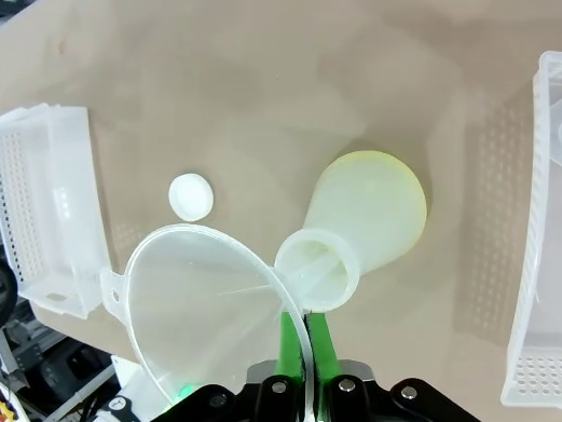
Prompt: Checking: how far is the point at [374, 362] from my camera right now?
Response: 398 mm.

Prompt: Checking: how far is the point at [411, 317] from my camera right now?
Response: 368 mm.

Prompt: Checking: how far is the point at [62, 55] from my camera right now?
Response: 472 mm.

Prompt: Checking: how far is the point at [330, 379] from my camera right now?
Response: 103 mm.

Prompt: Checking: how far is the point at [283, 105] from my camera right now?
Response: 366 mm.

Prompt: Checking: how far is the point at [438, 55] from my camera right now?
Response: 297 mm.

